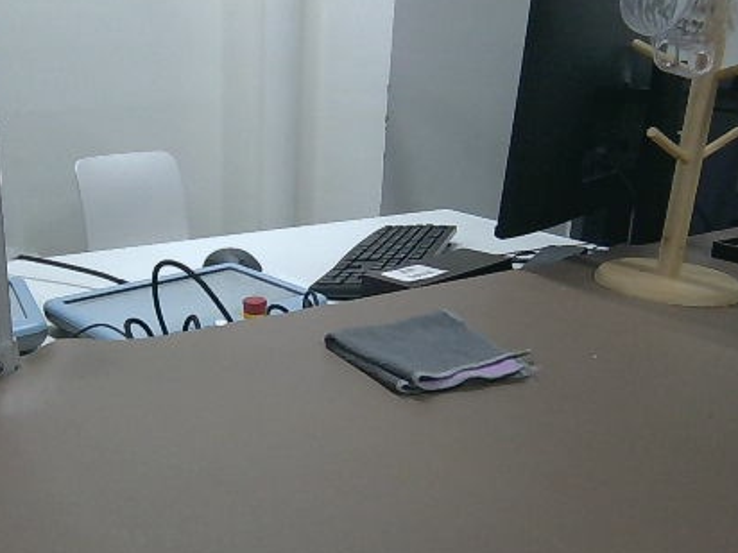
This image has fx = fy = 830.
Prompt: I'd like the distance from the camera to the spot at [280, 179]. (Unit: meters) Answer in JSON.
Response: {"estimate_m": 2.70}

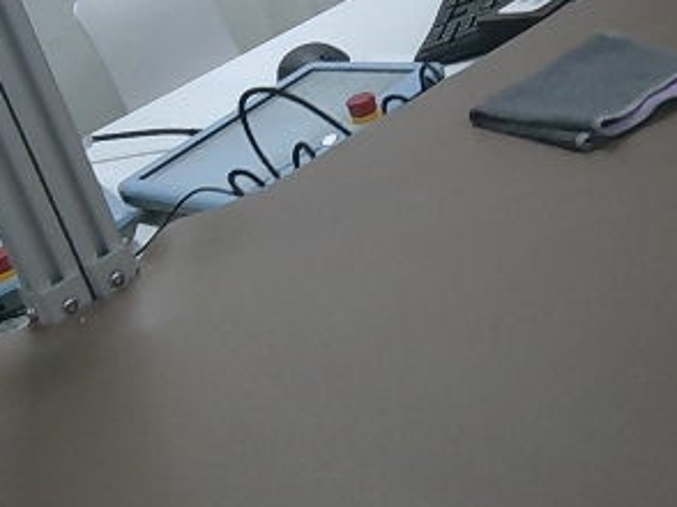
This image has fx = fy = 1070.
Prompt: I'd like the distance from the camera to the spot at [263, 353]. (Unit: meters) Answer in JSON.
Response: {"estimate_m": 0.54}

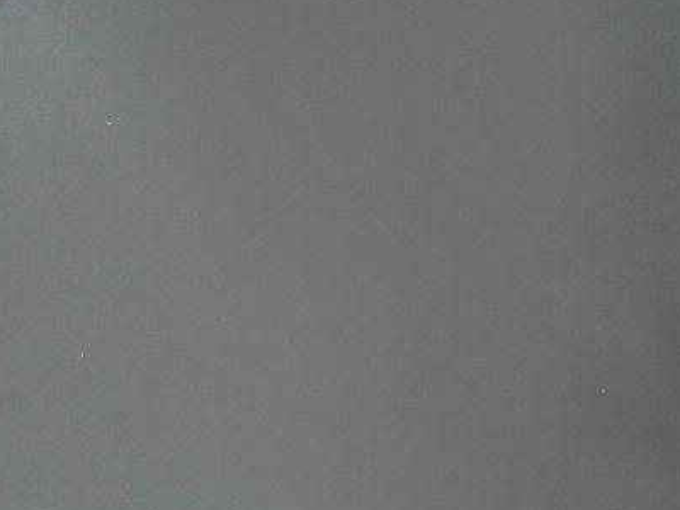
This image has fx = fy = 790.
Prompt: I'd like the distance from the camera to the spot at [194, 216]. (Unit: meters) Answer in JSON.
Response: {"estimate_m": 0.39}

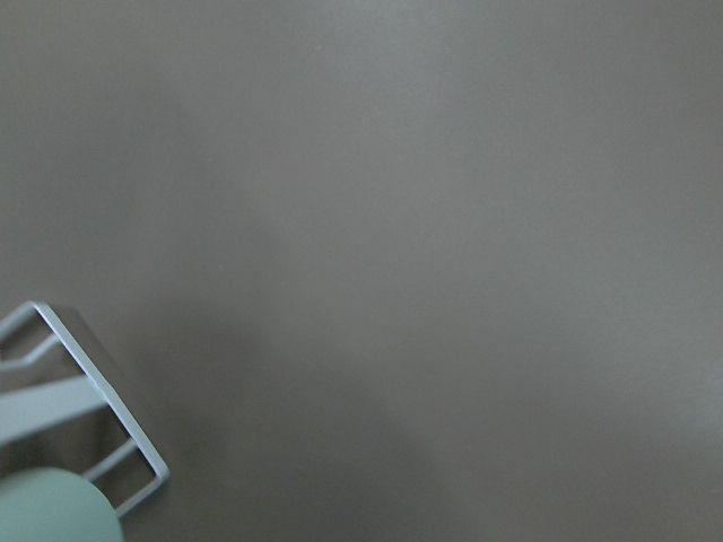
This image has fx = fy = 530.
Prompt: I'd like the distance from the camera to the spot at [236, 472]. (Unit: meters) Answer in JSON.
Response: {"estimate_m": 0.33}

